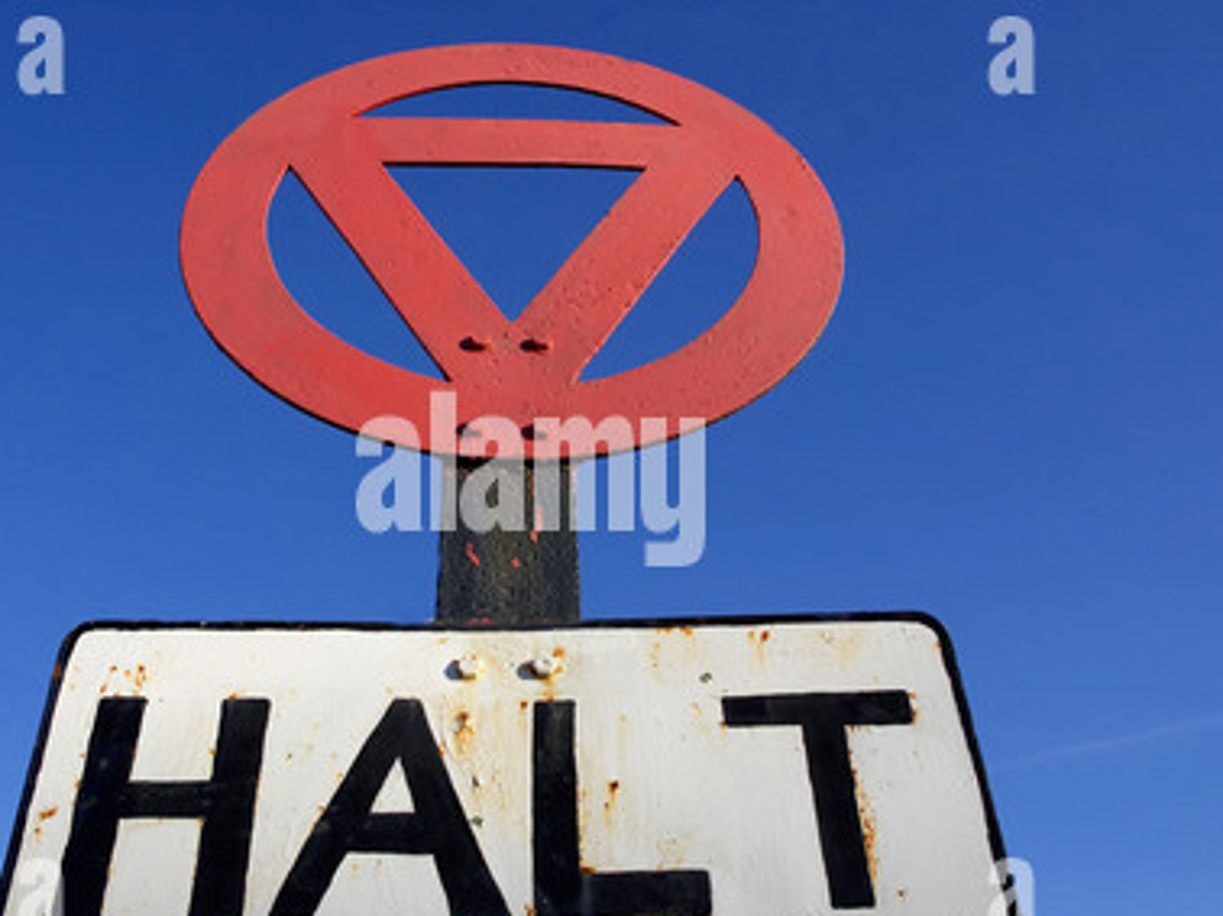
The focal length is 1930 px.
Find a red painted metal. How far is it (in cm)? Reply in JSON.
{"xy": [454, 299], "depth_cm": 132.0}
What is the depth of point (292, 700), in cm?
91.0
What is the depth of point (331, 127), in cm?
144.8
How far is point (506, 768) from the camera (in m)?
0.887
